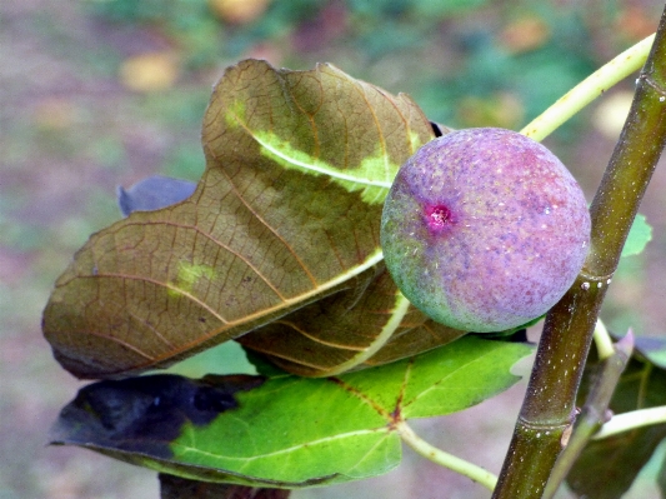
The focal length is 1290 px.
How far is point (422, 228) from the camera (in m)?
0.227
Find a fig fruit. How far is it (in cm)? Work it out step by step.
Location: (485, 230)
Edges: (380, 235), (587, 228)
Size in the image = √((587 - 380)² + (235 - 228)²) = 207 px
Real size ≈ 3.6 cm
Depth = focal length × real size / size in the image = 1290 × 3.6 / 207 = 22.4 cm
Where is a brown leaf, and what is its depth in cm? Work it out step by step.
Location: (250, 229)
Edges: (63, 364), (415, 105)
Size in the image = √((415 - 63)² + (364 - 105)²) = 437 px
Real size ≈ 9.3 cm
Depth = focal length × real size / size in the image = 1290 × 9.3 / 437 = 27.5 cm
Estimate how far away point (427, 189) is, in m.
0.227
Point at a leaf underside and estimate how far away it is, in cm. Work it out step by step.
Location: (284, 415)
Edges: (55, 442), (516, 378)
Size in the image = √((516 - 55)² + (442 - 378)²) = 465 px
Real size ≈ 10.6 cm
Depth = focal length × real size / size in the image = 1290 × 10.6 / 465 = 29.4 cm
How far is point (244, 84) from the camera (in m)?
0.266
